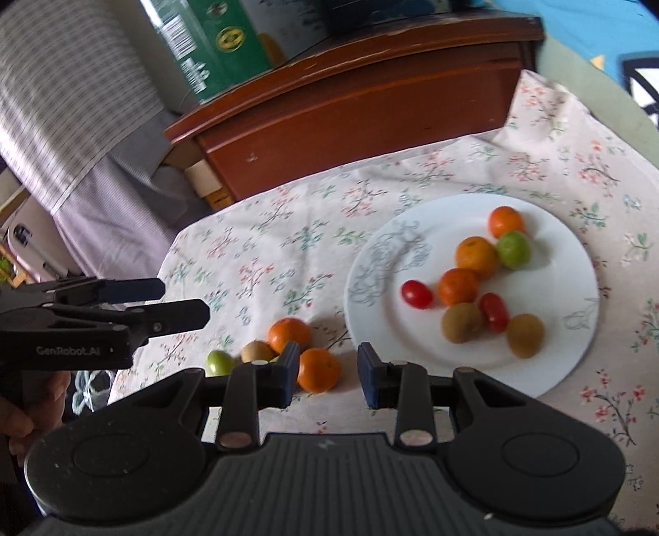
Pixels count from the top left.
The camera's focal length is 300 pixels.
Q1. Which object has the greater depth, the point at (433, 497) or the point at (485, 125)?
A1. point at (485, 125)

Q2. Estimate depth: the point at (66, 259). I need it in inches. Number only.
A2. 23.6

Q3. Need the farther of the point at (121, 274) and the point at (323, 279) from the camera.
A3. point at (121, 274)

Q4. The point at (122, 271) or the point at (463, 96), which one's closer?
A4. point at (463, 96)

